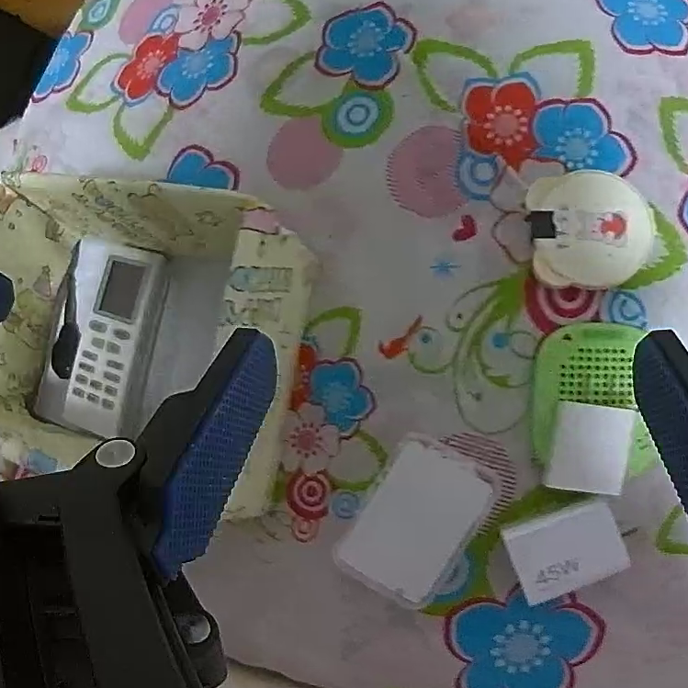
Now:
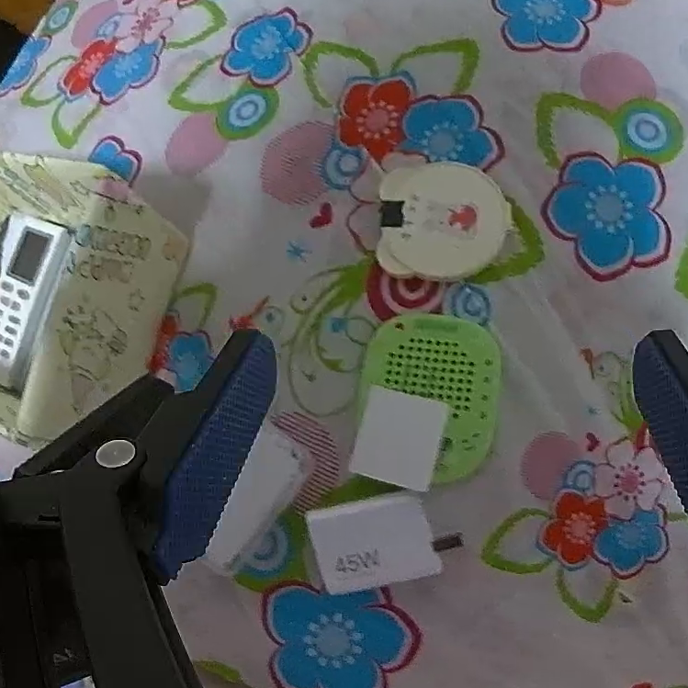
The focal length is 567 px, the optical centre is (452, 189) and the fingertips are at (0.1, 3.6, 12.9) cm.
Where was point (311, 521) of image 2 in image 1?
[510, 539]
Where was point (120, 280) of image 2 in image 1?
[272, 320]
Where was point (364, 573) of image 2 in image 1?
[564, 580]
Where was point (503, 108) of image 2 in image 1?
[628, 113]
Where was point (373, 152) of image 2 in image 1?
[509, 159]
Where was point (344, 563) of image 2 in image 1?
[545, 574]
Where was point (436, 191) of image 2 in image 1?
[584, 200]
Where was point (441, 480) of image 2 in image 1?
[620, 481]
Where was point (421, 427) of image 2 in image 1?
[614, 435]
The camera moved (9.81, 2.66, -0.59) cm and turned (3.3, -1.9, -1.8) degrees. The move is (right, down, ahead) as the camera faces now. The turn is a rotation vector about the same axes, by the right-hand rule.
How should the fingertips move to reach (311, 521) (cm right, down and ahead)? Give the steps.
In image 1: (510, 539)
Lens distortion: too large to triangulate
Estimated depth ~ 23.4 cm
Right of the camera ~ -6.8 cm
Down from the camera ~ 16.0 cm
Offset = (right, down, depth) - fingertips = (-6.8, 16.0, 23.4) - (0.1, 3.6, 12.9) = (-6.9, 12.4, 10.5) cm
Is that point where the fingertips would close? no
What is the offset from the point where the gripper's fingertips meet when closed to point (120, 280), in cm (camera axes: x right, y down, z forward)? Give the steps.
In image 1: (272, 320)
Lens distortion: too large to triangulate
Estimated depth ~ 26.6 cm
Right of the camera ~ -17.9 cm
Down from the camera ~ 4.9 cm
Offset = (right, down, depth) - fingertips = (-17.9, 4.9, 26.6) - (0.1, 3.6, 12.9) = (-18.0, 1.3, 13.7) cm
Is that point where the fingertips would close? no
